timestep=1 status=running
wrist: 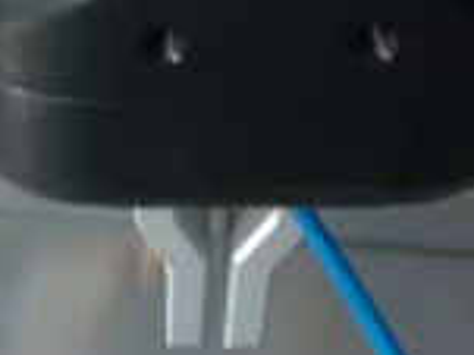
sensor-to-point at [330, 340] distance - 30.6 centimeters
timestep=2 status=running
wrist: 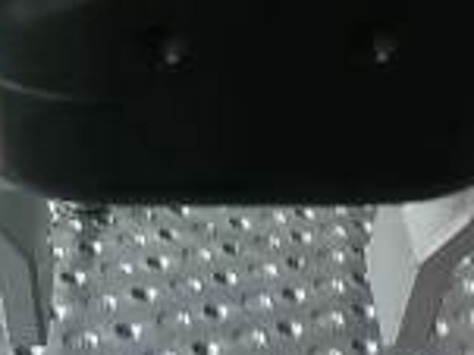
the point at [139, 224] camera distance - 29.5 centimeters
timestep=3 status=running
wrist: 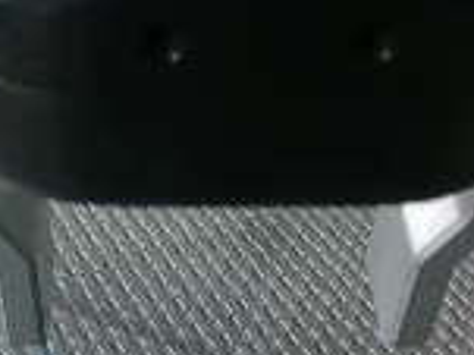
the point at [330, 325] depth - 64.5 centimeters
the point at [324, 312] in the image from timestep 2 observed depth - 26.6 centimeters
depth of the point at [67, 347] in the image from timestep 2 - 22.8 centimeters
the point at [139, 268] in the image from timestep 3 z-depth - 66.3 centimeters
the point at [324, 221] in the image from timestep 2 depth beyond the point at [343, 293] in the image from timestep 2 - 4.5 centimeters
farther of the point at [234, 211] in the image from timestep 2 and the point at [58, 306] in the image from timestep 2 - the point at [234, 211] in the image from timestep 2
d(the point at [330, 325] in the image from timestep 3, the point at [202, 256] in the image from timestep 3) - 10.8 centimeters
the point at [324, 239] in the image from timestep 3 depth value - 73.1 centimeters
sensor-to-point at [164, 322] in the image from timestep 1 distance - 29.7 centimeters
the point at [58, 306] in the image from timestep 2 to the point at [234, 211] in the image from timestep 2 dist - 9.1 centimeters
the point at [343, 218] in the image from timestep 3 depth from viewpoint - 76.1 centimeters
